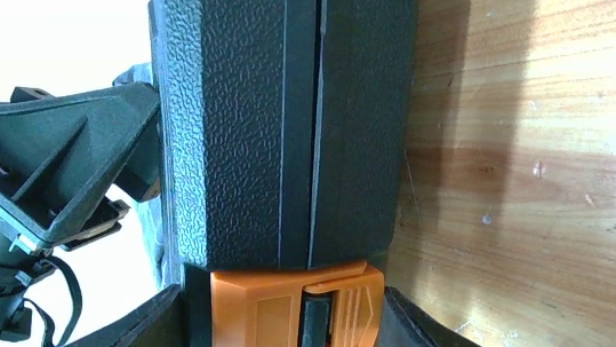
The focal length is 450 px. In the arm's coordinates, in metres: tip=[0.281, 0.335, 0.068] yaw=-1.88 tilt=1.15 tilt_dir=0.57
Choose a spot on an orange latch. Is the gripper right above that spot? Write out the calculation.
Orange latch: at (256, 306)
Going straight down, the gripper lands at: (408, 272)
Gap right in the picture ~ 0.017 m, after correcting for the viewing angle (in raw pixels, the point is left of the landing spot)
Gap up in the picture ~ 0.008 m, after correcting for the viewing angle (in raw pixels, the point is below the landing spot)
Picture right, in the arm's axes = (cos(yaw), sin(yaw)) = (cos(-1.88), sin(-1.88)) = (-0.304, -0.953)
Picture up, in the arm's axes = (-sin(yaw), cos(yaw)) = (0.953, -0.304)
Move = gap right * picture right + gap up * picture up = 0.017 * (-0.304, -0.953) + 0.008 * (0.953, -0.304) = (0.002, -0.019) m
New position = tip + move = (0.281, 0.335) + (0.002, -0.019) = (0.283, 0.316) m
Length of the move = sqrt(0.002**2 + (-0.019)**2) = 0.019 m
Lined up (within 0.02 m)? 0.019 < 0.02, so yes
